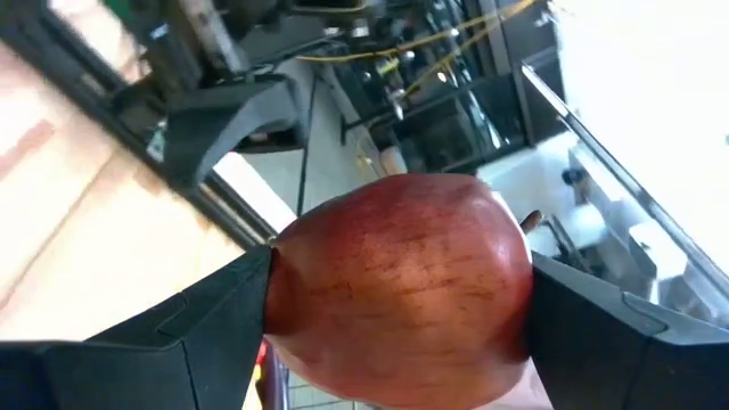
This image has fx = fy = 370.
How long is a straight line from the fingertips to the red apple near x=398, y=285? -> Close to 2.5 centimeters.
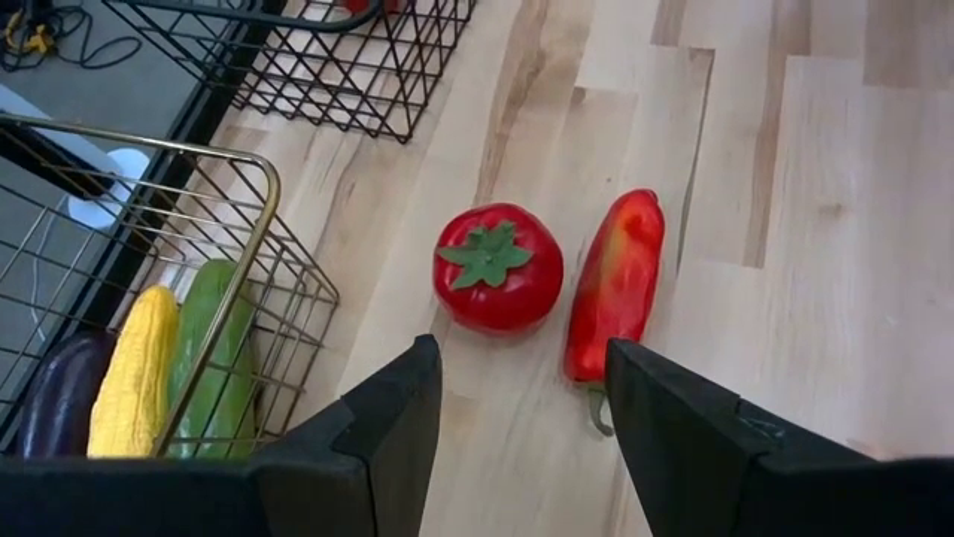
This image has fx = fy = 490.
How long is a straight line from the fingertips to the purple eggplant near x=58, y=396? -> Close to 30.4 centimeters.
